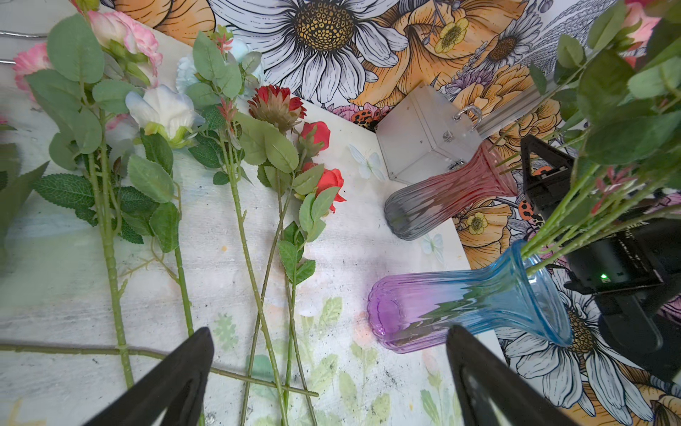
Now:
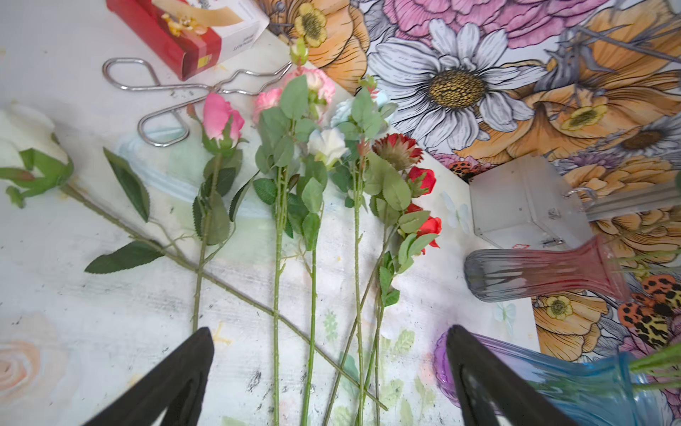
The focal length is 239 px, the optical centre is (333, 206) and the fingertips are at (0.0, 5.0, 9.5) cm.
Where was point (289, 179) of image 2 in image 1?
[112, 168]
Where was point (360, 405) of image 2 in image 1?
[282, 406]
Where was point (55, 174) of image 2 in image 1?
out of view
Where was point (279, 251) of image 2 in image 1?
[114, 266]
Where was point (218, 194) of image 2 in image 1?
out of view
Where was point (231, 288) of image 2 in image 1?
[28, 345]
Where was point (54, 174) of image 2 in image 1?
out of view
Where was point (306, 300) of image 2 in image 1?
[179, 314]
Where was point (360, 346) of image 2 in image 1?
[269, 340]
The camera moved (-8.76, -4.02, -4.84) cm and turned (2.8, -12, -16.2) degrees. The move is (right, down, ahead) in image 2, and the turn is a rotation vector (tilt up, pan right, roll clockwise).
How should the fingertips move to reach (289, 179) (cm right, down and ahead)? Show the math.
Match in image 1: (112, 168)
Lens distortion: small
With the camera's turn undone = (112, 168) rotated by (-2.8, 12, 16.2) degrees = (206, 140)
Parallax in x = 206 - 289 = -83 px
Pixels from centre = 206 - 333 = -127 px
Depth = (focal length * move right - pixels from centre * move ahead) / parallax = (239 * (-8.76) - (-127) * (-4.84)) / (-83) = (-2093.64 - 614.68) / (-83) = -2708.32 / (-83) = 32.6 cm
Right of the camera: about -6.0 cm
Down from the camera: about -3.4 cm
Offset = (right, down, depth) - fingertips = (-6.0, -3.4, 32.6) - (0.0, 5.0, 9.5) = (-6.0, -8.4, 23.1) cm
Would the fingertips close on that exact spot? no
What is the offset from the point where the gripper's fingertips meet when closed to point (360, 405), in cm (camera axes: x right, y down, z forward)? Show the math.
Match in image 1: (282, 406)
Lens distortion: small
With the camera's turn undone = (282, 406) rotated by (-2.8, 12, 16.2) degrees = (277, 401)
Parallax in x = 277 - 360 = -83 px
Pixels from centre = 277 - 333 = -56 px
Depth = (focal length * move right - pixels from centre * move ahead) / parallax = (239 * (-8.76) - (-56) * (-4.84)) / (-83) = (-2093.64 - 271.04) / (-83) = -2364.68 / (-83) = 28.5 cm
Right of the camera: about 3.3 cm
Down from the camera: about 22.3 cm
Offset = (right, down, depth) - fingertips = (3.3, 22.3, 28.5) - (0.0, 5.0, 9.5) = (3.3, 17.3, 19.0) cm
Would the fingertips close on that exact spot? no
